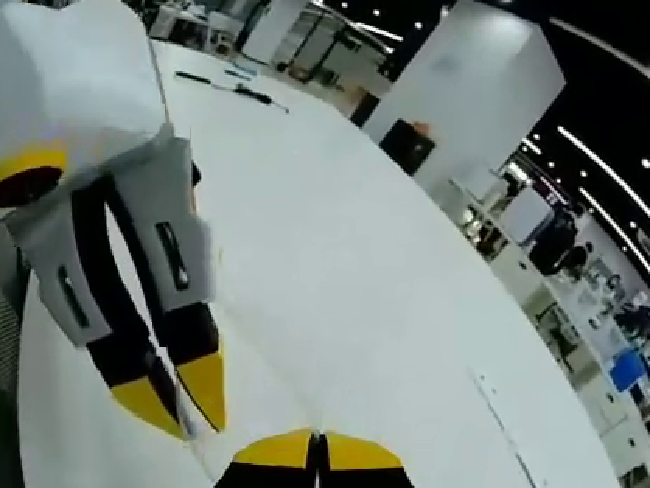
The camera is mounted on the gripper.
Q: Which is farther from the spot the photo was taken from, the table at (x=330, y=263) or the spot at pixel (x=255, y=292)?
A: table at (x=330, y=263)
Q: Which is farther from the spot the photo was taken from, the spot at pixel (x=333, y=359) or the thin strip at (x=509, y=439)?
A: thin strip at (x=509, y=439)
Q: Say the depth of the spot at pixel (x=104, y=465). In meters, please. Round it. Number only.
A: 0.14
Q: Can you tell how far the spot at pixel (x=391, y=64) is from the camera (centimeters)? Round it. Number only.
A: 301
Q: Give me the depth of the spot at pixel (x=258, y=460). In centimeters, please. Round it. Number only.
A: 8
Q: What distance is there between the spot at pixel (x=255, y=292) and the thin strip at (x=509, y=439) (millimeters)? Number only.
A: 447
